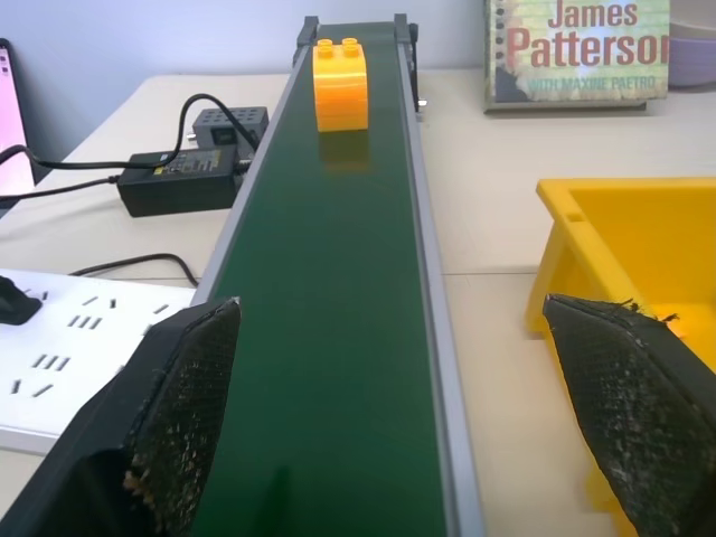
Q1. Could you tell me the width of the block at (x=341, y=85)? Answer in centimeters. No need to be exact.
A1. Something like 3 cm.

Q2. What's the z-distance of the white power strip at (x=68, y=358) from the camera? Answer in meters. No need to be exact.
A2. Close to 0.21 m.

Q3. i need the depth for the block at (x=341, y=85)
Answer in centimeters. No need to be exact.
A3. Estimated at 26 cm.

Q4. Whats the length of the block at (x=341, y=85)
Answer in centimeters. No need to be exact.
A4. 6 cm.

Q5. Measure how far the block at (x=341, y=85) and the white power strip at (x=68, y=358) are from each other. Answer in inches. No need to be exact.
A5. About 8 in apart.

